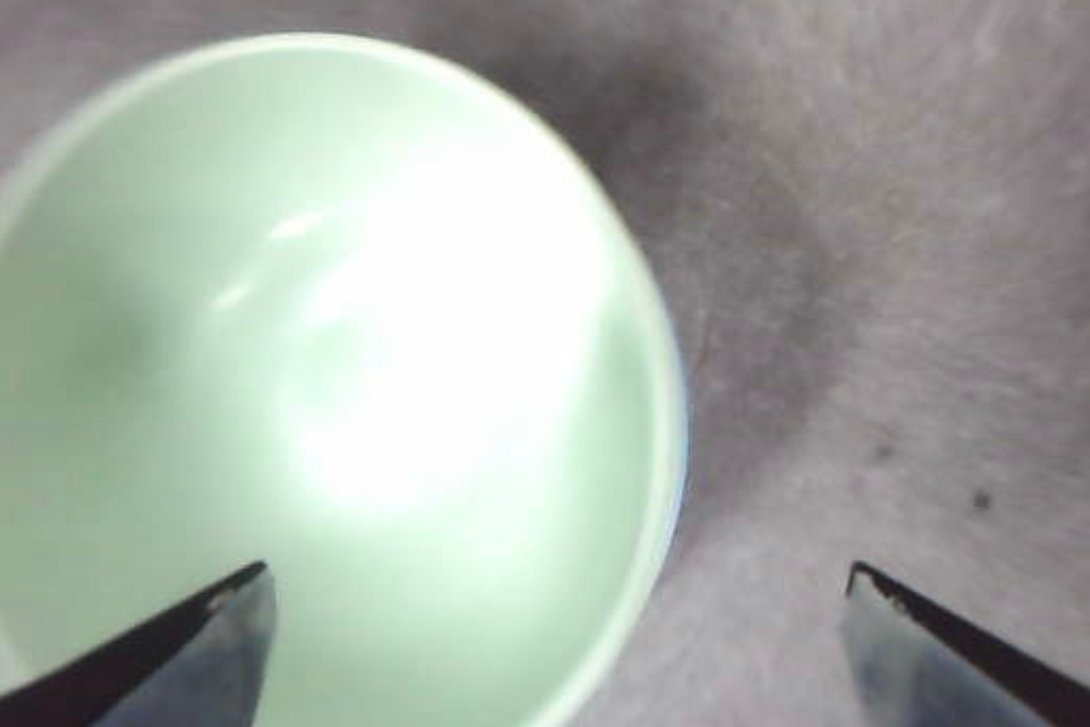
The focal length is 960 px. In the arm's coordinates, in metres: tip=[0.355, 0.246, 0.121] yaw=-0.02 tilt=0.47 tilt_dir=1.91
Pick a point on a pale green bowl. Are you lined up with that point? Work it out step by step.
Pale green bowl: pixel (300, 308)
Going straight down, the gripper lands at: (606, 554)
Offset right in the picture ≈ -0.082 m
Offset up in the picture ≈ 0.054 m
Picture right, in the arm's axes = (cos(yaw), sin(yaw)) = (cos(-0.02), sin(-0.02)) = (1.000, -0.020)
Picture up, in the arm's axes = (-sin(yaw), cos(yaw)) = (0.020, 1.000)
Move = offset right · picture right + offset up · picture up = -0.082 · (1.000, -0.020) + 0.054 · (0.020, 1.000) = (-0.081, 0.056) m
Target = tip + move = (0.355, 0.246) + (-0.081, 0.056) = (0.274, 0.302) m
Length of the move = √((-0.081)² + 0.056²) = 0.098 m
Lined up (within 0.02 m)? 0.098 ≥ 0.02, so no
